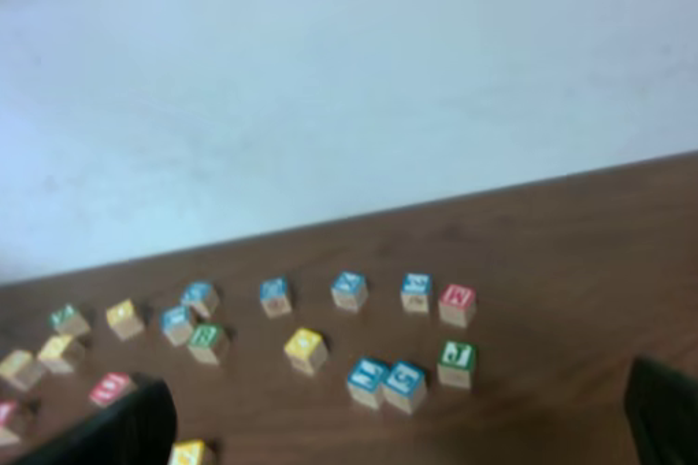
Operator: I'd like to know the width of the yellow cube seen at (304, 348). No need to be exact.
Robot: 4 cm
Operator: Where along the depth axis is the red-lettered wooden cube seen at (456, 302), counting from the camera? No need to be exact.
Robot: 47 cm
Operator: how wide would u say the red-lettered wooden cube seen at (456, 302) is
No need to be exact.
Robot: 4 cm
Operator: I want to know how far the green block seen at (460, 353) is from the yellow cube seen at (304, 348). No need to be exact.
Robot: 16 cm
